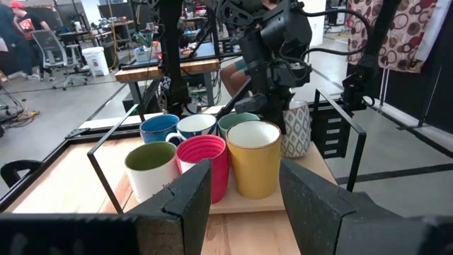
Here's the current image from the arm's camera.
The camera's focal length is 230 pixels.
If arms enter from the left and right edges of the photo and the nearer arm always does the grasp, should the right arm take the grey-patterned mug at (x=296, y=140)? Yes
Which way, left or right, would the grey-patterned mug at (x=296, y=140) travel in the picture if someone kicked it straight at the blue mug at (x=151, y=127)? Left
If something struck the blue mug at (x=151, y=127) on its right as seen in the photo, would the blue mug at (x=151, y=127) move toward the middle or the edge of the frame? The edge
